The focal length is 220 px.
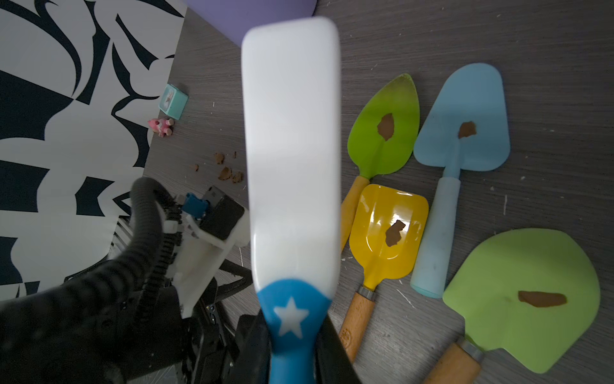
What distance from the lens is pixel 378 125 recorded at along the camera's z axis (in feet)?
0.83

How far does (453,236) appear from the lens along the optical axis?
0.20 meters

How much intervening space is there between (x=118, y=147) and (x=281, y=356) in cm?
70.9

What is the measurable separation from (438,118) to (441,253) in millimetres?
124

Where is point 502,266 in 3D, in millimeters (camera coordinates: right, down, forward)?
(174, 57, 180)

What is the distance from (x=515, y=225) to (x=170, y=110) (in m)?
0.60

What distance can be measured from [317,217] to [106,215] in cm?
74.2

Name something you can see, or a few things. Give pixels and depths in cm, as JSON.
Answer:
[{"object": "yellow trowel", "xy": [389, 229], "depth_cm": 22.8}, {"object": "white brush", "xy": [292, 133], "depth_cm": 7.0}]

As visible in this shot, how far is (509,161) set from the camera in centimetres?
19.0

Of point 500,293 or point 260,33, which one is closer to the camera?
point 260,33

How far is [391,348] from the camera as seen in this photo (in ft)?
0.71

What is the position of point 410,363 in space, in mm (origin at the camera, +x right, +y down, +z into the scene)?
(111, 153, 208)

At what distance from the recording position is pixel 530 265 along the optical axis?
0.17m

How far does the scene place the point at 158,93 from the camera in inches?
24.14

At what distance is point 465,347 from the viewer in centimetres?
17.8

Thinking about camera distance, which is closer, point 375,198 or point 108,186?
point 375,198

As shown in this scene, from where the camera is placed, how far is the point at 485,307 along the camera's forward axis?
18.2 cm

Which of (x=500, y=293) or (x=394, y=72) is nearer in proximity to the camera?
(x=500, y=293)
